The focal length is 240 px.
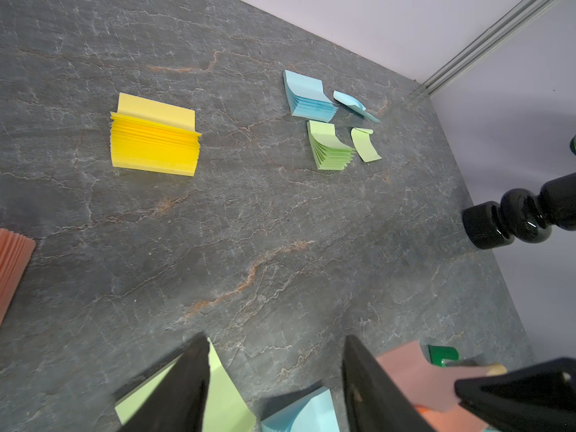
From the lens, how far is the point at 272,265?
0.914ft

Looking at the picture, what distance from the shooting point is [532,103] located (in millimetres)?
568

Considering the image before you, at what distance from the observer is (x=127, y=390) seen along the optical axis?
0.592ft

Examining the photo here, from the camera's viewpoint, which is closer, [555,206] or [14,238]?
[14,238]

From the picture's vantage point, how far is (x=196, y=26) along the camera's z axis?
334mm

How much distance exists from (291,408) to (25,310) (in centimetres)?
22.9

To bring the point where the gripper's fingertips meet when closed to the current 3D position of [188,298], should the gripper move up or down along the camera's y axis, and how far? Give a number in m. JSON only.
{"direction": "down", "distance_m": 0.023}

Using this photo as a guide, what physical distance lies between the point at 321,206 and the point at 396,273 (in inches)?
6.15

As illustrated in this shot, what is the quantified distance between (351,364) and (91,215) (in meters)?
0.231

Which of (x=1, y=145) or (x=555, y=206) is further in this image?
(x=555, y=206)

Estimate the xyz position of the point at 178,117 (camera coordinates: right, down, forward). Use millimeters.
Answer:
(-122, -103, 262)

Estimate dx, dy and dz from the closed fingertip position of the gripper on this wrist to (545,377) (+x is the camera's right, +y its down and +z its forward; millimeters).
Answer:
(149, 35, 51)

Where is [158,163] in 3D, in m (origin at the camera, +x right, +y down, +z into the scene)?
(-0.129, -0.049, 0.231)

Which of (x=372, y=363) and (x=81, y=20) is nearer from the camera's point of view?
(x=372, y=363)

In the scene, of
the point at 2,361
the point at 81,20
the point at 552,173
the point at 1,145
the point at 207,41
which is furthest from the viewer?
the point at 552,173

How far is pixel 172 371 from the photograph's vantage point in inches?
2.87

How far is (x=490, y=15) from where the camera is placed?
1.900 feet

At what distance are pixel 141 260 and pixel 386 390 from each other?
21.3 centimetres

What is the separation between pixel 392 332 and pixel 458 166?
19.01 inches

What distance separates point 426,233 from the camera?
18.26 inches

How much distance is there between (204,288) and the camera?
23.2cm

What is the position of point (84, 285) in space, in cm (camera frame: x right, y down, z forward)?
(-16.5, 5.3, 18.5)

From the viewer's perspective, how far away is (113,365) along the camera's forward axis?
180 millimetres

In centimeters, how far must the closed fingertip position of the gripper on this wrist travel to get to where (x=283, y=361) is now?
18.0

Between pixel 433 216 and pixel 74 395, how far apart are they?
55.9cm

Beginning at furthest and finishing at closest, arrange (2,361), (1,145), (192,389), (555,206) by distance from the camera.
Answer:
1. (555,206)
2. (1,145)
3. (2,361)
4. (192,389)

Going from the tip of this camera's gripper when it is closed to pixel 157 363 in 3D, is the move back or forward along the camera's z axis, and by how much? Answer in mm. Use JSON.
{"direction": "forward", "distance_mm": 99}
